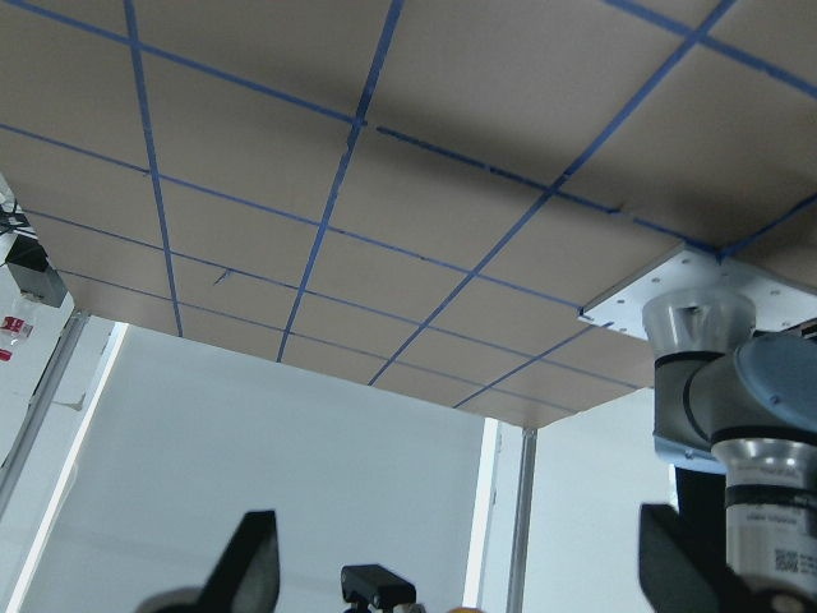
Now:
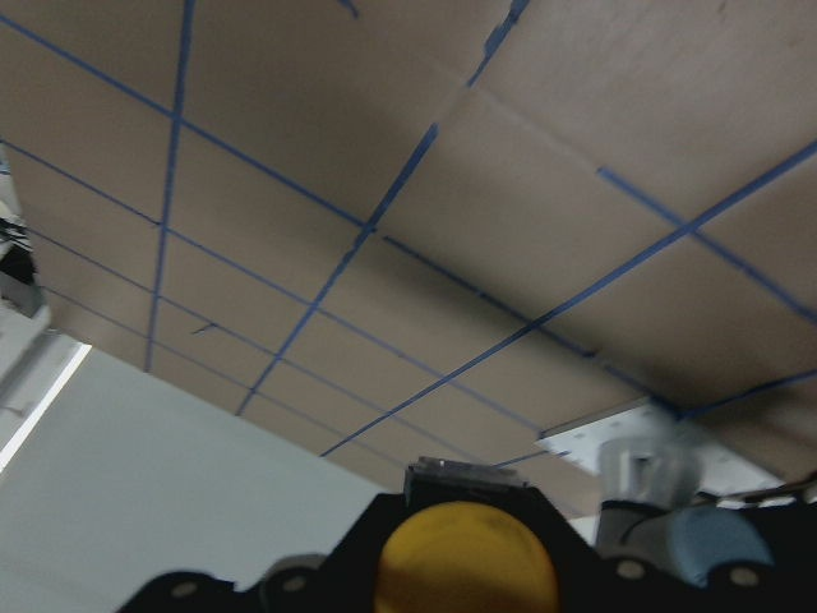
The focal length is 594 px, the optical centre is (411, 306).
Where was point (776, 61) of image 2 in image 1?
out of view
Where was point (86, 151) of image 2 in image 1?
[55, 108]
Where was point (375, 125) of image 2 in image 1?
out of view
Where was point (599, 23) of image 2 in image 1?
out of view
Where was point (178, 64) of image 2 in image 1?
out of view
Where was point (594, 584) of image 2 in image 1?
on the gripper
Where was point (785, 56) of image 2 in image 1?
out of view
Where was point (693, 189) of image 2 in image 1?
out of view
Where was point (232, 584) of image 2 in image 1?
on the gripper
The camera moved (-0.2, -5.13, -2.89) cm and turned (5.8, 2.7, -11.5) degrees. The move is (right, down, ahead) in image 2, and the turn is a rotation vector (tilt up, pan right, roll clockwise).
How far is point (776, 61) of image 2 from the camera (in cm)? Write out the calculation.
Match in image 1: out of view, so can't triangulate
Depth by eye ≈ 37.6 cm
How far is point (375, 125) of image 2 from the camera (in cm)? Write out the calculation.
Match in image 1: out of view, so can't triangulate
Depth by eye ≈ 52.4 cm
